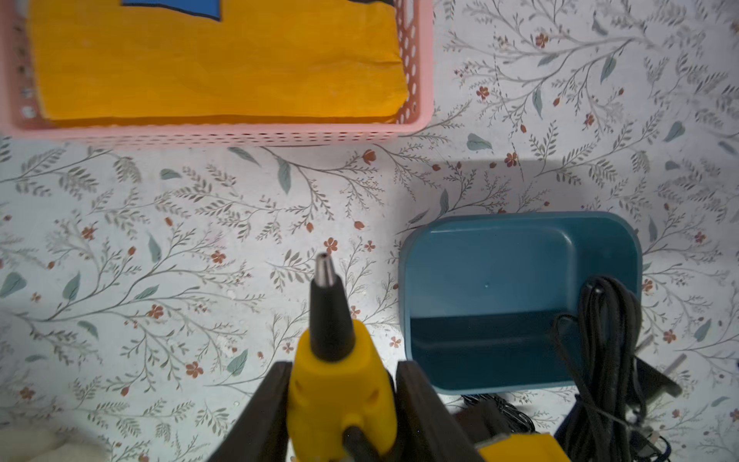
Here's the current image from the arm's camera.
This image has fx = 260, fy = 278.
Question: camera to pixel (121, 195) distance pls
Answer in centimeters. Digits only.
Answer: 27.3

Question: I want to know how far pixel (525, 121) is from the camera. Answer in centimeters. Digits only.
Answer: 29.4

Question: how far pixel (284, 58) from pixel (525, 121)
Answer in centimeters. Digits only.
Answer: 26.6

